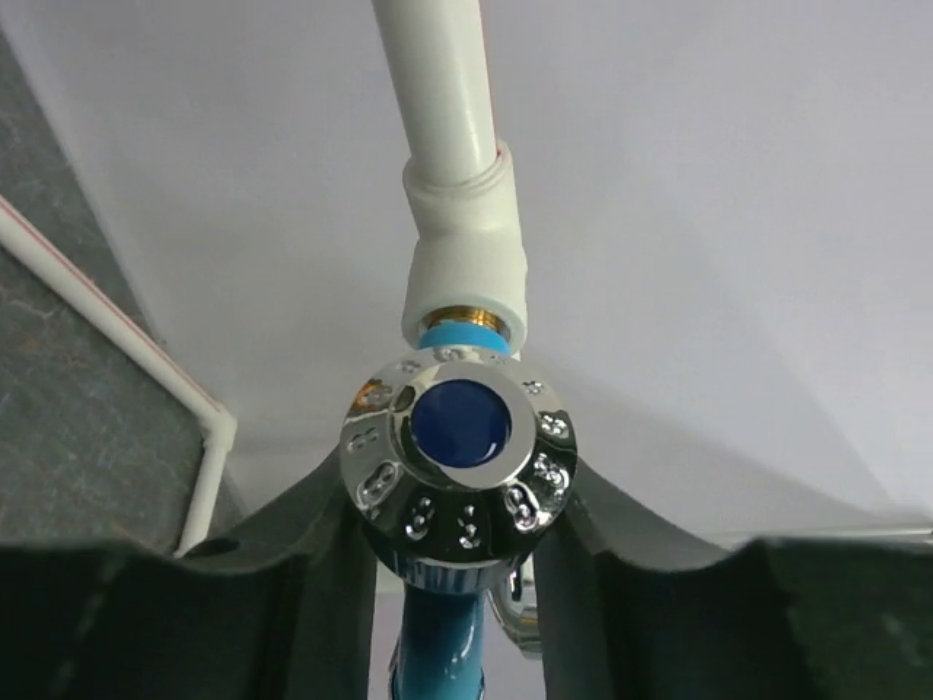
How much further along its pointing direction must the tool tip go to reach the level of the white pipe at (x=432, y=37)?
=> 2.0 inches.
